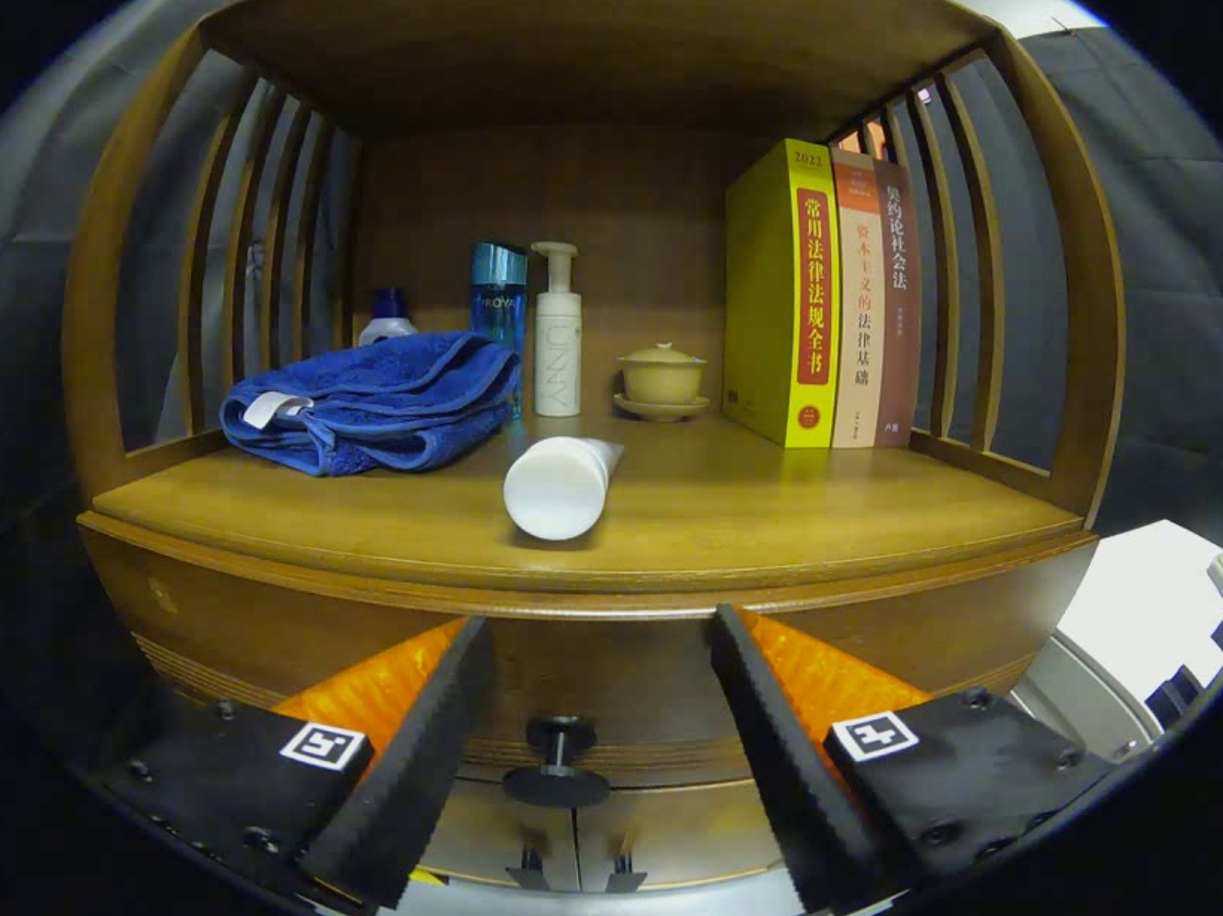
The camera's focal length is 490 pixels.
Prompt: After turning the picture upside down, would the small bottle at <386, 326> end up nearer the bottom edge than the white tube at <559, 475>?
[1] yes [2] no
Response: [1]

Prompt: A laser rangefinder at the camera fires one pulse that strikes both the white tube and the blue bottle at <499, 264>. Does the reflection off the white tube come back later?
[1] yes [2] no
Response: [2]

Prompt: A gripper starting at the camera moves straight at a fixed speed. Which of the white pump bottle at <559, 304> or the white tube takes less time to reach?
[1] the white tube [2] the white pump bottle
Response: [1]

